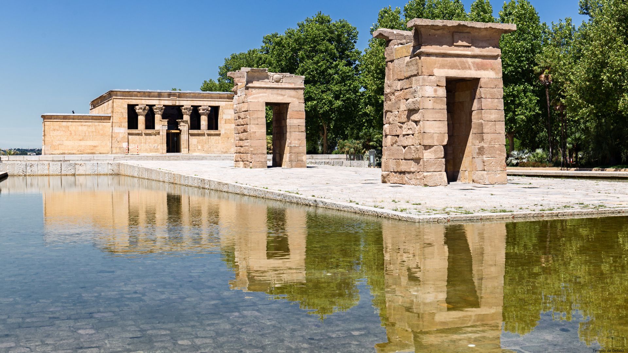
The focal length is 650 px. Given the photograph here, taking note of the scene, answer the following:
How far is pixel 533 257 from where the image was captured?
7.22 m

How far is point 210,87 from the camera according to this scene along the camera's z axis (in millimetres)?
78750

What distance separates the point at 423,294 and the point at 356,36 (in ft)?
160

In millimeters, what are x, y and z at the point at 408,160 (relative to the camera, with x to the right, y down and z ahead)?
(2731, -467, 18641)

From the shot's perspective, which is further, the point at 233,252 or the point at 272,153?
the point at 272,153

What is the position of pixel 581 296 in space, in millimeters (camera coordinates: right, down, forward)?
(2225, 998, 5379)

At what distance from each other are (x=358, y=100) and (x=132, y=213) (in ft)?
124

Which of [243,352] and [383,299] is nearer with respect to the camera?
[243,352]

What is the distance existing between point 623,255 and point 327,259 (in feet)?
11.0

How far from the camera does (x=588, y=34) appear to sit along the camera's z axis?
34375mm

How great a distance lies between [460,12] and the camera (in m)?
45.4

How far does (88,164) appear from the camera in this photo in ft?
112

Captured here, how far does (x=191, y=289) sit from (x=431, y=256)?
9.53 feet

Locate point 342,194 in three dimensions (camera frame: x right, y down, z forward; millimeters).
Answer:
(640, 418, 14625)

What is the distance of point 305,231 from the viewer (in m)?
9.75

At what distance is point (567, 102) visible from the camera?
115 ft

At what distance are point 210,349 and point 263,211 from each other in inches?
345

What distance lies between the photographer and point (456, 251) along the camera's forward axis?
25.1 feet

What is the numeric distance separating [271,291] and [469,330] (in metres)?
1.88

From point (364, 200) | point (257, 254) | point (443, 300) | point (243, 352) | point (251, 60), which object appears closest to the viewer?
point (243, 352)

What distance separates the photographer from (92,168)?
3412 cm

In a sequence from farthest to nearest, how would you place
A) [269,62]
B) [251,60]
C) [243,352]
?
1. [251,60]
2. [269,62]
3. [243,352]

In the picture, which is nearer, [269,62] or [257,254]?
[257,254]
